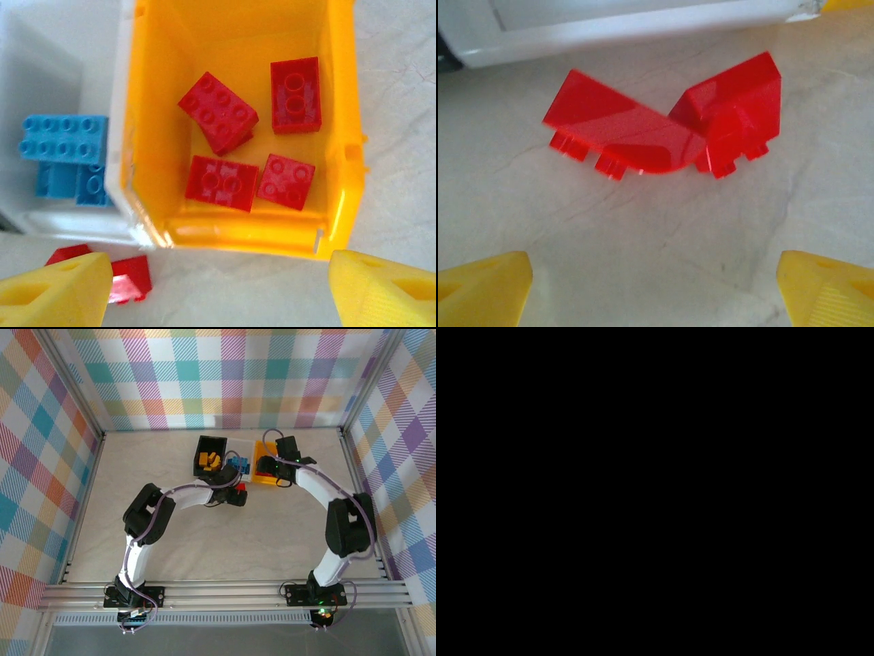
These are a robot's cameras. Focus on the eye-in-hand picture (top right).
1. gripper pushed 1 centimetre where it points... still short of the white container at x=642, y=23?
Yes.
